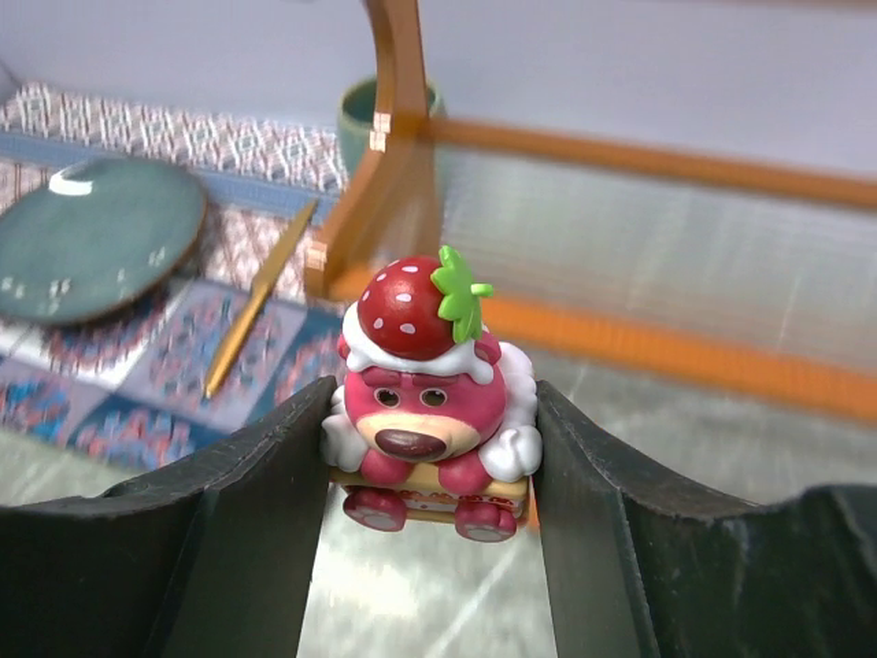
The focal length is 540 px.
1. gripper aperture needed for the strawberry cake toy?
4.5 centimeters
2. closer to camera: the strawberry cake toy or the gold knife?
The strawberry cake toy
